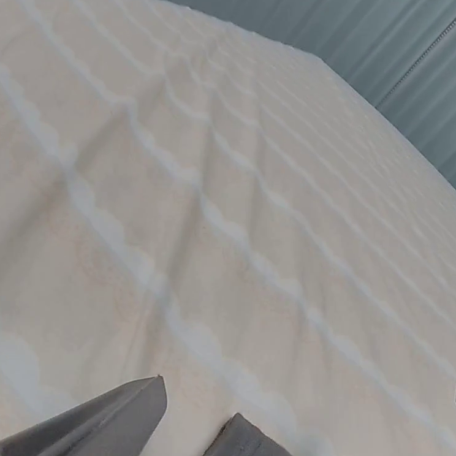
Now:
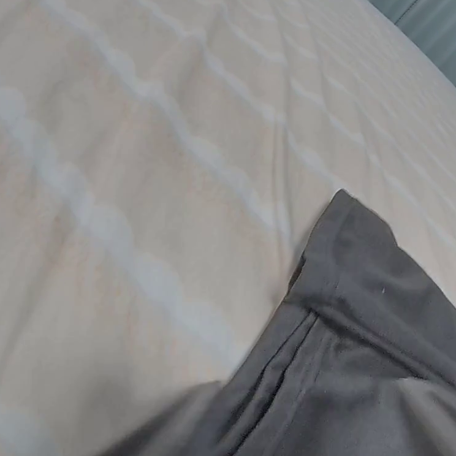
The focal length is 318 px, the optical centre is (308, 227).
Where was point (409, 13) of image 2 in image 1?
[392, 95]
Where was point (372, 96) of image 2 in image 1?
[330, 208]
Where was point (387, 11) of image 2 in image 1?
[370, 93]
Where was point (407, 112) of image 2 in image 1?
[377, 221]
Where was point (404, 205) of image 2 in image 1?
[353, 381]
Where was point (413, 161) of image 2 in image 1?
[376, 297]
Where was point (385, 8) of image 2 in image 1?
[368, 90]
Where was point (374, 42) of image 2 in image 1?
[347, 132]
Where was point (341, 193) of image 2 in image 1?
[235, 408]
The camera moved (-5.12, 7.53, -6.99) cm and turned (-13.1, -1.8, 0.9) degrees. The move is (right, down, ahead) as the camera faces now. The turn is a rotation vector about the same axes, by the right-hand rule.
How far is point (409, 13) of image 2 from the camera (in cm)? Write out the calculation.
In image 1: (392, 95)
Lens distortion: too large to triangulate
Estimated depth ~ 132.7 cm
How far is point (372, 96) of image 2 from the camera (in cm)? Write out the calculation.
In image 1: (330, 208)
Lens distortion: too large to triangulate
Estimated depth ~ 39.7 cm
